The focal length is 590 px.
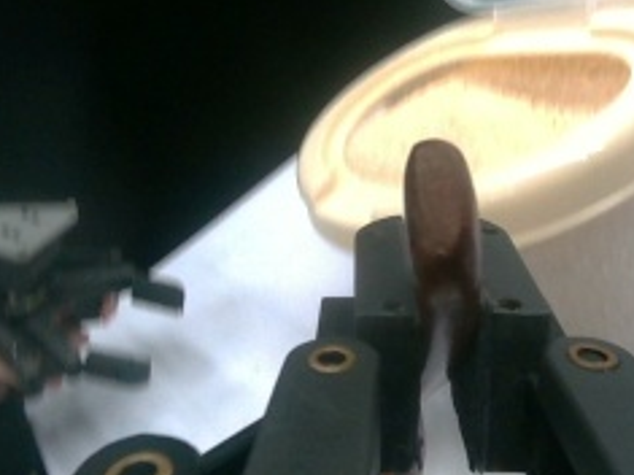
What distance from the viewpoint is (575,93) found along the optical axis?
0.29 m

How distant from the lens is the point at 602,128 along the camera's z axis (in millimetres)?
205

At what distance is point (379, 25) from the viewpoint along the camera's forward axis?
4.704ft

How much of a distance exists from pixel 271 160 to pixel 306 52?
0.26m

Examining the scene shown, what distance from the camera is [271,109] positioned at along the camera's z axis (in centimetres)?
134.9

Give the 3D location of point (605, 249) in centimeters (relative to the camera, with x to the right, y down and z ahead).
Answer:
(11.6, 0.5, 22.5)

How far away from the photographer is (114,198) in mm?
1225

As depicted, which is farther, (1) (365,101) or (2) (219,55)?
(2) (219,55)

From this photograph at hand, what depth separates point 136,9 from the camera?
3.789ft

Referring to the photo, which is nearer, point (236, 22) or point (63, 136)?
point (63, 136)

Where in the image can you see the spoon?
(438, 217)

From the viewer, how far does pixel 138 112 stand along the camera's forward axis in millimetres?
1208

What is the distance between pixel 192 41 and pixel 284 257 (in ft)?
2.73

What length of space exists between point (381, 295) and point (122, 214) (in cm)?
122.6

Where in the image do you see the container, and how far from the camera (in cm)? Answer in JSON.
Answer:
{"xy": [597, 217], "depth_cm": 21.5}

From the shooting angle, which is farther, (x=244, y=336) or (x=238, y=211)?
(x=238, y=211)

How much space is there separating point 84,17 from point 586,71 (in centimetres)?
105.3

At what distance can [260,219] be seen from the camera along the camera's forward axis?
0.62m

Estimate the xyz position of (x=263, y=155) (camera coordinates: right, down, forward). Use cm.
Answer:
(-12.0, -19.0, 136.7)
